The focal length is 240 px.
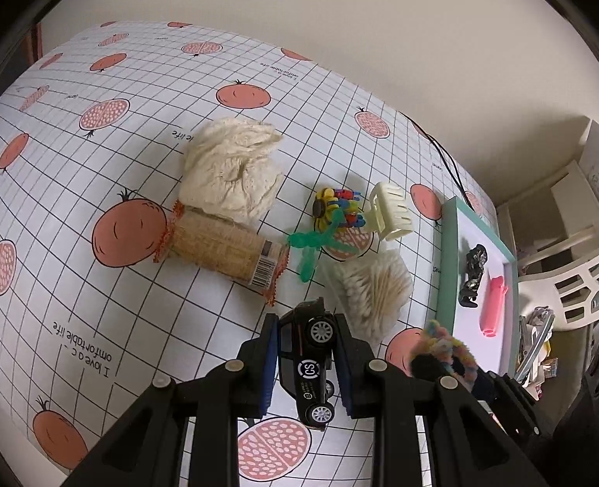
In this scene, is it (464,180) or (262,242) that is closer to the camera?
(262,242)

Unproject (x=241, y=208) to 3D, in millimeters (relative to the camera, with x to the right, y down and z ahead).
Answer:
(-46, -28, 186)

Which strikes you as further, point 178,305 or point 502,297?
point 502,297

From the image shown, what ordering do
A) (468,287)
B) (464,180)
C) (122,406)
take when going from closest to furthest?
(122,406), (468,287), (464,180)

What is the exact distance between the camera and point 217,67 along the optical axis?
27.3 centimetres

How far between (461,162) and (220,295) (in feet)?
2.02

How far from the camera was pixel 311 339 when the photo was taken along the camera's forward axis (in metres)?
0.10

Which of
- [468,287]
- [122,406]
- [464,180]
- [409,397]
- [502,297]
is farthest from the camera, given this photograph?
[464,180]

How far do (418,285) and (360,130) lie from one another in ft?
0.75

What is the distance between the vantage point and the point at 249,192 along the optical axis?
0.18 m

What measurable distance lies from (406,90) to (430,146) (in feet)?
0.47

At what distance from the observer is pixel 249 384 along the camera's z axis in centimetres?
7.1

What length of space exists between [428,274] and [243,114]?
297mm

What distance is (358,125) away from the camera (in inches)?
12.65

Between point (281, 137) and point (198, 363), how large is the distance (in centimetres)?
20.5

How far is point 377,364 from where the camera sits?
7.6 centimetres

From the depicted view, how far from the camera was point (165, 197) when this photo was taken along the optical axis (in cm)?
18.5

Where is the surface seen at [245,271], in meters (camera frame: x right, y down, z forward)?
(-0.038, 0.019, 0.162)

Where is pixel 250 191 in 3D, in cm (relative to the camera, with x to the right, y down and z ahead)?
(-3.9, -4.1, 18.5)

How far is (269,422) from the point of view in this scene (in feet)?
0.48

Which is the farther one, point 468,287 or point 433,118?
point 433,118

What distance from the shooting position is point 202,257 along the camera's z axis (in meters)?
0.15

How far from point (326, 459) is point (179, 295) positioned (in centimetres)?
19.2
